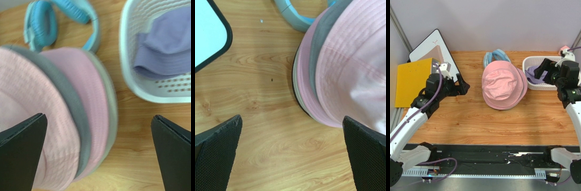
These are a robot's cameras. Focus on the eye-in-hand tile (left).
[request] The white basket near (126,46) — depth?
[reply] approximately 35.9cm
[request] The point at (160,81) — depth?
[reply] approximately 40.1cm
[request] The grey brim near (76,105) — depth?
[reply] approximately 27.3cm
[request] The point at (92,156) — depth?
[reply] approximately 28.9cm
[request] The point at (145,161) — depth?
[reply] approximately 38.0cm
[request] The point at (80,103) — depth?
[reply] approximately 27.9cm
